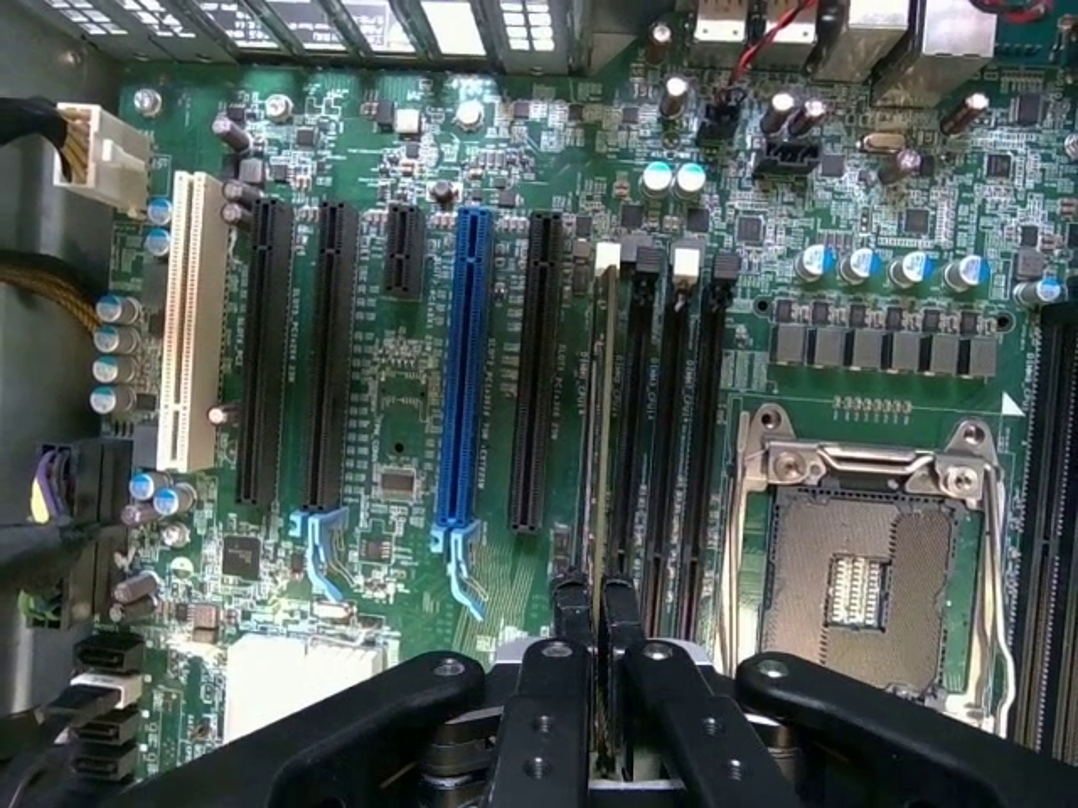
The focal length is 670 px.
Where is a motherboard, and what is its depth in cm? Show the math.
Location: (477, 337)
Edge pixels: (105, 412), (1032, 366)
Size in the image = √((1032 − 105)² + (412 − 366)²) = 928 px
Real size ≈ 26.9 cm
Distance from the camera = focal length × real size ÷ size in the image = 670 × 26.9 ÷ 928 = 19.4 cm
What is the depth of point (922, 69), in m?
0.164
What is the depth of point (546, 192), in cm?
19.3
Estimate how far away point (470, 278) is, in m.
0.187
